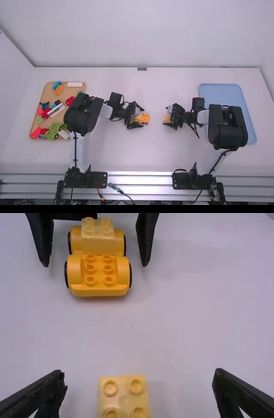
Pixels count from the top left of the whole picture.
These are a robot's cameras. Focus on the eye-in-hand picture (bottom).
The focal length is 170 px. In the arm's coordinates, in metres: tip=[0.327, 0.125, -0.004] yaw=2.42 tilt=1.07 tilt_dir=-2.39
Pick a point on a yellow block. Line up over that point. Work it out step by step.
Yellow block: pixel (123, 386)
Going straight down, the gripper lands at: (134, 385)
Error right in the picture ≈ -0.006 m
Error up in the picture ≈ 0.000 m
Picture right, in the arm's axes = (cos(yaw), sin(yaw)) = (cos(2.42), sin(2.42)) = (-0.751, 0.661)
Picture up, in the arm's axes = (-sin(yaw), cos(yaw)) = (-0.661, -0.751)
Move = error right × picture right + error up × picture up = -0.006 × (-0.751, 0.661) + 0.000 × (-0.661, -0.751) = (0.005, -0.004) m
Goal = tip + move = (0.327, 0.125) + (0.005, -0.004) = (0.332, 0.121) m
Distance to move = √(0.005² + (-0.004)²) = 0.006 m
Lined up to begin with (within 0.02 m)? 0.006 < 0.02, so yes
